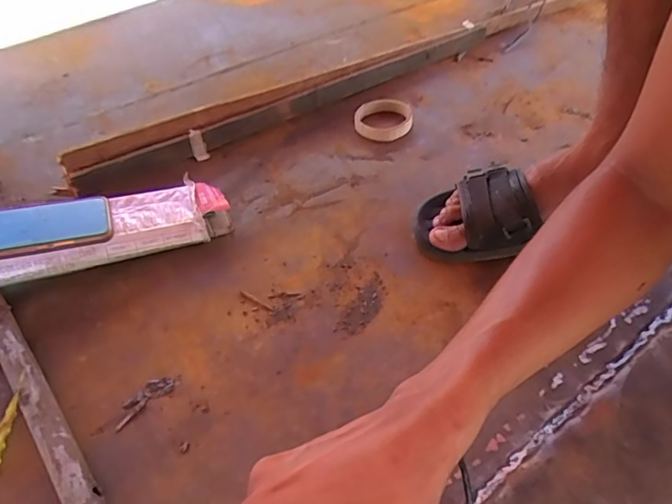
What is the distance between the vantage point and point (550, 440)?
1.423ft

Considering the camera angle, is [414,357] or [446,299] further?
[446,299]

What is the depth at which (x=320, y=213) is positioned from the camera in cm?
65.7

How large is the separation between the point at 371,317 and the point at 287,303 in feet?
0.304

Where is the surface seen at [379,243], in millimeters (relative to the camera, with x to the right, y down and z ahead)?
(52, -10, 618)

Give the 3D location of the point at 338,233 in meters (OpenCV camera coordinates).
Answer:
(0.003, -0.023, 0.630)

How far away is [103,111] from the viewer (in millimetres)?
875

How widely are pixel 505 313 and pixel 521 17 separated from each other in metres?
0.936

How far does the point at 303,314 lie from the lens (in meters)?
0.548

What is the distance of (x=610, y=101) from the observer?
1.617ft

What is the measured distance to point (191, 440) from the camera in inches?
17.80

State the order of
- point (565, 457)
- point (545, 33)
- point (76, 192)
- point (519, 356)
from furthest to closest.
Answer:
point (545, 33), point (76, 192), point (565, 457), point (519, 356)

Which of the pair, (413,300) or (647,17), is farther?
(413,300)

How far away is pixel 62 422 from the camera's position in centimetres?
43.3

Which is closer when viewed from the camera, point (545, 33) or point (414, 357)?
point (414, 357)

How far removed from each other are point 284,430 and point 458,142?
50.3cm

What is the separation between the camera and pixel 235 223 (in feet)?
2.092

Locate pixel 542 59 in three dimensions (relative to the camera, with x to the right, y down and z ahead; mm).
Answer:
(386, -360, 956)

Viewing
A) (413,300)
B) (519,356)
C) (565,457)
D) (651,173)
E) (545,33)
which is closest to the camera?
(519,356)

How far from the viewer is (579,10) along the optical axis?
1.112 meters

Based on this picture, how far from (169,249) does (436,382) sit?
41.0cm

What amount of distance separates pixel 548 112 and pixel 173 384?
0.691m

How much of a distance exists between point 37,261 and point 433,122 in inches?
22.70
